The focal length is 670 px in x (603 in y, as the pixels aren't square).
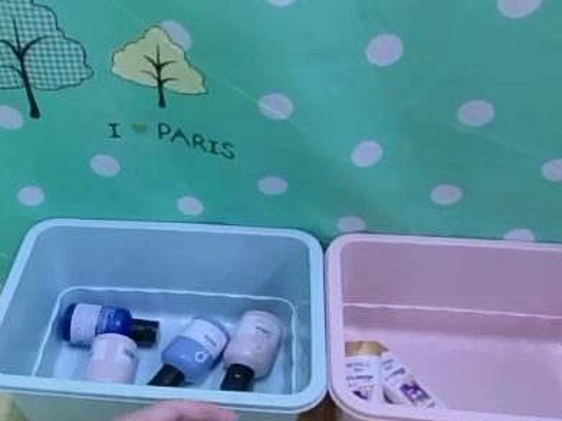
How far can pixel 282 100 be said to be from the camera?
1.746 ft

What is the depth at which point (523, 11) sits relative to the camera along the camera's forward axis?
489 mm

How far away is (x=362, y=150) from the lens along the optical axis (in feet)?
1.917

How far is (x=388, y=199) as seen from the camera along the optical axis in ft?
2.076

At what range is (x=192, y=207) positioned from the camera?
649 mm

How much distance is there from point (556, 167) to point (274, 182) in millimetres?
231

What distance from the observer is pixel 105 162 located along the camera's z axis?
605 mm

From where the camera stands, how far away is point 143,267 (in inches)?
28.23

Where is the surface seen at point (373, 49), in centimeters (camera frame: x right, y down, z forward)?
(6.6, -13.0, 52.0)

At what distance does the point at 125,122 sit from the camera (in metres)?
0.577

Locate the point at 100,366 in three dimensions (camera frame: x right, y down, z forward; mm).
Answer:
(-179, 171, 635)

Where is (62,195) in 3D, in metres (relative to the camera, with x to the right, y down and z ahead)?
(-0.215, -0.017, 0.638)

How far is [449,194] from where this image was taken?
630 millimetres
